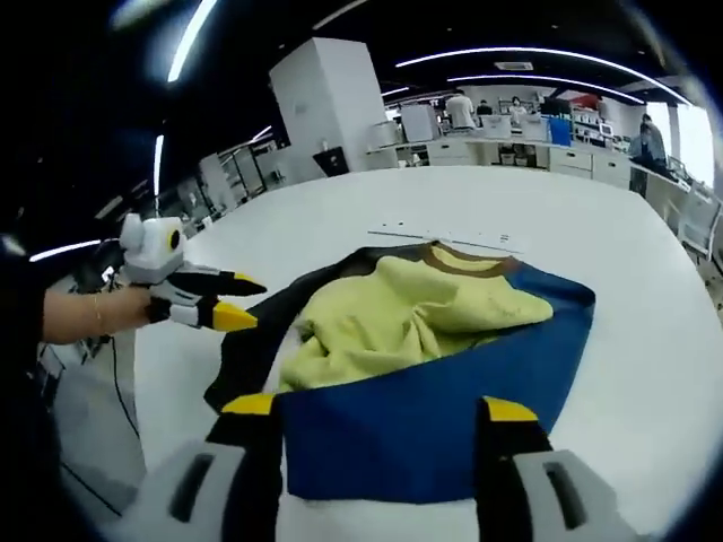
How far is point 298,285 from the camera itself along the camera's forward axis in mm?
333

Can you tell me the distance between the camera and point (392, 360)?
0.515 feet

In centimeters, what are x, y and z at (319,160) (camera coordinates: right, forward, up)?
(-58.5, 226.3, 136.6)

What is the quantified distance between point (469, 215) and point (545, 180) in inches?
15.29

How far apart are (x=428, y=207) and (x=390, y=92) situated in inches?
246.81

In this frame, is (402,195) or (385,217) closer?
(385,217)

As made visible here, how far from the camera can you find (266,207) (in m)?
1.09

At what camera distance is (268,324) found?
10.94 inches

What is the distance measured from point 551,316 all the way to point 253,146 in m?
6.89

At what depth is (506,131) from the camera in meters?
1.46

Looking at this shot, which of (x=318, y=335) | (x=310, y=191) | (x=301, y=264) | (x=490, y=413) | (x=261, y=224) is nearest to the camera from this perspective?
(x=490, y=413)

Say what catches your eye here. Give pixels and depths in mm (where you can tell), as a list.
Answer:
- garment (429,367)
- white strip (446,237): 374 mm

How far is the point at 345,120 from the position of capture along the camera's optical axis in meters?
2.17

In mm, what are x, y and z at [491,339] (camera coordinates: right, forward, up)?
(101, 182, -44)

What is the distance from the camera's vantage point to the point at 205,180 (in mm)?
4363

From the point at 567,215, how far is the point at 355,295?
44.8cm

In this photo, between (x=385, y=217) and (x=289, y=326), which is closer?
(x=289, y=326)

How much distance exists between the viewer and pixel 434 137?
6.324 feet
